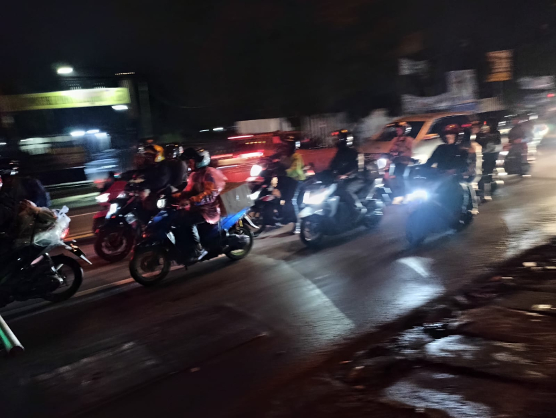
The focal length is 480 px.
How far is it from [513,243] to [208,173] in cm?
461

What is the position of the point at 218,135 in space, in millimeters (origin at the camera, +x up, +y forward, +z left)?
(3154, 20906, 2590)

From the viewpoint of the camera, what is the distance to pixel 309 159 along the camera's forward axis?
44.6 ft

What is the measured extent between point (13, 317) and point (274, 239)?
4473 mm

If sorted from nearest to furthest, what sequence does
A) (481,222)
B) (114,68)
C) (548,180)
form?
(481,222), (548,180), (114,68)

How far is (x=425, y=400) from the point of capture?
137 inches

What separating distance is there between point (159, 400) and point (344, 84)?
727 inches

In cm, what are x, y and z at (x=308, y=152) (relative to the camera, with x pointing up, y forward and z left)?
(159, 1365, -86)

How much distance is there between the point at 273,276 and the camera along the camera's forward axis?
6.76 metres

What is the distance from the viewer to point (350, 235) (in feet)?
28.7

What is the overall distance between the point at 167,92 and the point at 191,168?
69.9 ft

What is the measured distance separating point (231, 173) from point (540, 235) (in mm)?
8098

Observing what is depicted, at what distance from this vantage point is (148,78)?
26266 mm

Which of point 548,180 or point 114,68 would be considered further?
point 114,68

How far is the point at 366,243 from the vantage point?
811cm

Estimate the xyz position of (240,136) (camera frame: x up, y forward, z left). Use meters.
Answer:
(2.31, 15.43, 1.21)

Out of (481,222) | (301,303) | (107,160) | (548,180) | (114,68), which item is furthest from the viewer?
(114,68)

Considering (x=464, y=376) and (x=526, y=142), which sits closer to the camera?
(x=464, y=376)

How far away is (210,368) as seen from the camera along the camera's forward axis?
14.0 feet

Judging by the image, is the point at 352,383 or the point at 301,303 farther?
the point at 301,303

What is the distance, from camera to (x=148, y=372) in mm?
4293

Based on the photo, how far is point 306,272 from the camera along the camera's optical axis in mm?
6801

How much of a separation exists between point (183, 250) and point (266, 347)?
2.70 m
